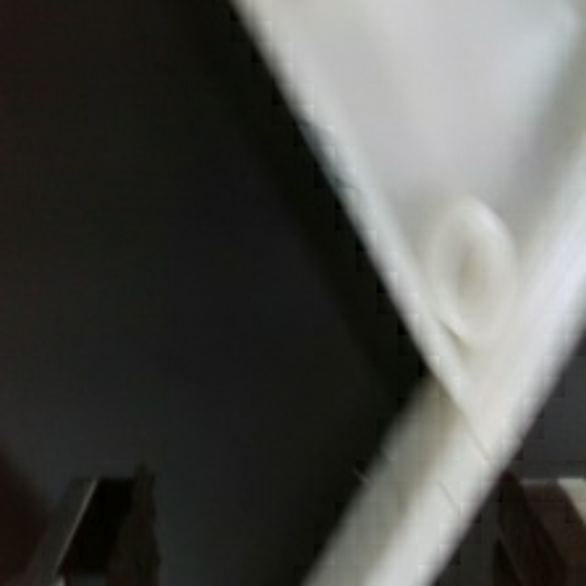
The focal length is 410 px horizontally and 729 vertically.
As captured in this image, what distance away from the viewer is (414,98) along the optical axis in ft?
0.626

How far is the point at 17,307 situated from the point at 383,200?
0.524ft

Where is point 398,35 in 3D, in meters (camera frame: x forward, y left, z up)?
(0.185, -0.045, 0.064)

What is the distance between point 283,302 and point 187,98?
66mm

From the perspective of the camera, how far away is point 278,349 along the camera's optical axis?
0.198 metres

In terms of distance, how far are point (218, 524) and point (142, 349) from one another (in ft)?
0.206

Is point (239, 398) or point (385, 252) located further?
point (239, 398)

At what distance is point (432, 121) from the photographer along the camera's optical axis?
19.5 centimetres

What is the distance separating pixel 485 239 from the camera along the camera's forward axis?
18.9cm

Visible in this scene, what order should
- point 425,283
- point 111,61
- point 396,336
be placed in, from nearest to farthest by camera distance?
1. point 111,61
2. point 425,283
3. point 396,336

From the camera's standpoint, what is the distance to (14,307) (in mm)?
169

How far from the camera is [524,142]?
20.7 centimetres

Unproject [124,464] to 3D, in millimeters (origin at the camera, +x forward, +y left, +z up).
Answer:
(190, 79, -45)

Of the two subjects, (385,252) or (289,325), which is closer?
(385,252)

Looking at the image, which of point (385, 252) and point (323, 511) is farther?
point (323, 511)

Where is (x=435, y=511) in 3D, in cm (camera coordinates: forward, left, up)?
(19.6, -6.5, -5.9)

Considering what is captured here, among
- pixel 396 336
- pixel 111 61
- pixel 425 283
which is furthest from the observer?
pixel 396 336

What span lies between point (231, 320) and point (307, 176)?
0.051 m

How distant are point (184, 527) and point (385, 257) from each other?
121 mm

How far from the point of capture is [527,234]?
0.624 ft

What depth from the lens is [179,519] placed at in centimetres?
20.1

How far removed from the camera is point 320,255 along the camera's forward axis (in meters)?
0.194

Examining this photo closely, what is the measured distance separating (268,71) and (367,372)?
96 mm
